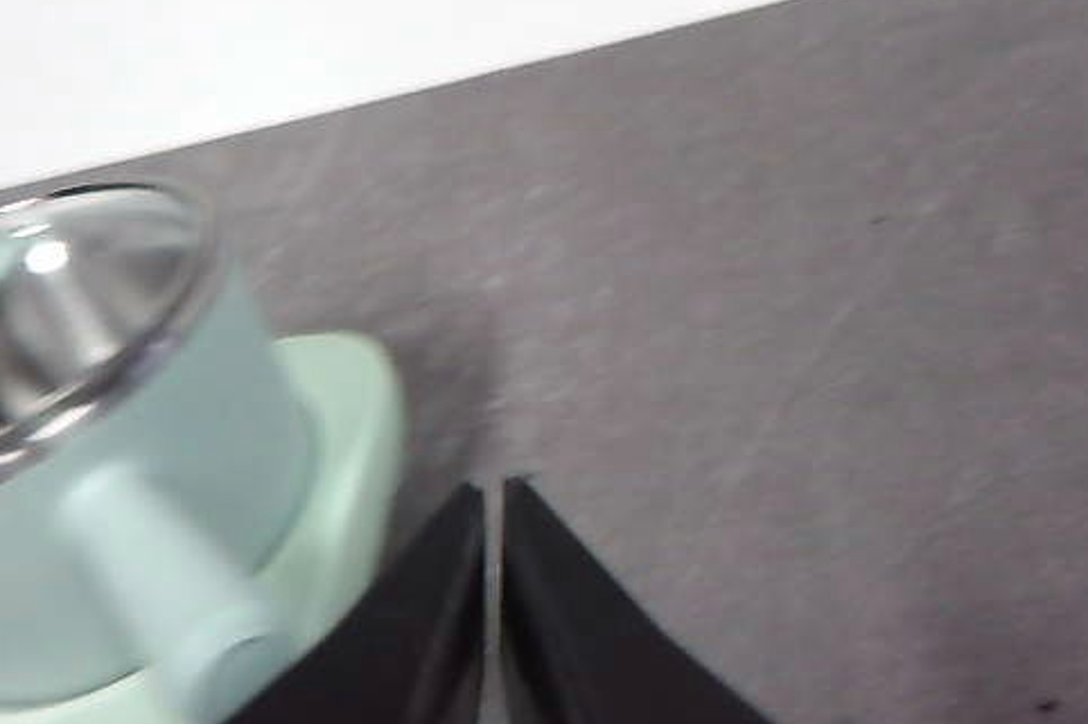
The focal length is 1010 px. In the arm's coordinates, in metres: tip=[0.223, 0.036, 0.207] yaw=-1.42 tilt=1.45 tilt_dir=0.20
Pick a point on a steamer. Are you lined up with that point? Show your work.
Steamer: at (66, 504)
Going straight down, the gripper lands: below the image
Gap right in the image ≈ -0.140 m
Gap up in the image ≈ 0.113 m
Image right, in the arm's axes = (cos(yaw), sin(yaw)) = (cos(-1.42), sin(-1.42)) = (0.150, -0.989)
Image up, in the arm's axes = (-sin(yaw), cos(yaw)) = (0.989, 0.150)
Move = gap right * image right + gap up * image up = -0.140 * (0.150, -0.989) + 0.113 * (0.989, 0.150) = (0.091, 0.155) m
Target = tip + move = (0.223, 0.036) + (0.091, 0.155) = (0.314, 0.191) m
Distance to move = sqrt(0.091^2 + 0.155^2) = 0.180 m
Lined up (within 0.02 m)? 0.180 >= 0.02, so no
